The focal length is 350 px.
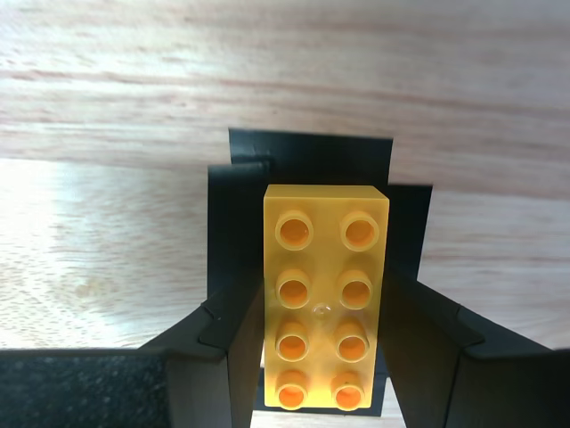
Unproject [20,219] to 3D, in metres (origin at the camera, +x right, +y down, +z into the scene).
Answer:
(-0.091, 0.002, 0.117)

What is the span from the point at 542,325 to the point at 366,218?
93 mm

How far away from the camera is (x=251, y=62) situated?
10.5 cm

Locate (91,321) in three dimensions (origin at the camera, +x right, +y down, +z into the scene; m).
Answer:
(-0.073, 0.039, 0.127)

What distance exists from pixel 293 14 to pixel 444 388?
0.10 metres

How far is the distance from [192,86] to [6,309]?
105 millimetres

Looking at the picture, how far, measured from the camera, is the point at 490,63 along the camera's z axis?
0.345 feet

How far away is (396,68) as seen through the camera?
10.5 centimetres

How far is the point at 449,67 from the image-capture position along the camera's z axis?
0.346 feet

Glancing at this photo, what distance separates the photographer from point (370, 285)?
3.57 inches

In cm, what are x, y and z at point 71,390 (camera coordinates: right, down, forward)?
(-2.2, 1.8, 3.5)

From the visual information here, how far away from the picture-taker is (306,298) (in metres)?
0.09

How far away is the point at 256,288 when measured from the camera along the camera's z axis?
0.08 meters

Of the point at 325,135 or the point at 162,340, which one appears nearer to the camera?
the point at 162,340

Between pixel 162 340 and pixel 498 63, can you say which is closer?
pixel 162 340

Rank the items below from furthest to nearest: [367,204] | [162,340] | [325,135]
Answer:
[325,135] → [367,204] → [162,340]

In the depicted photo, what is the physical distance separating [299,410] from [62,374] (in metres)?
0.12

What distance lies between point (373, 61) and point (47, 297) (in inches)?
5.36

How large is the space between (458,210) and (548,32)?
58 mm

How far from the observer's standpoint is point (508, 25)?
103mm

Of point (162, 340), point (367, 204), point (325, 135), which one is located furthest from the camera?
point (325, 135)

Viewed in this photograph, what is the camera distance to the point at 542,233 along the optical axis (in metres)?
0.12

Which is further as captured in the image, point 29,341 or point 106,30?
point 29,341
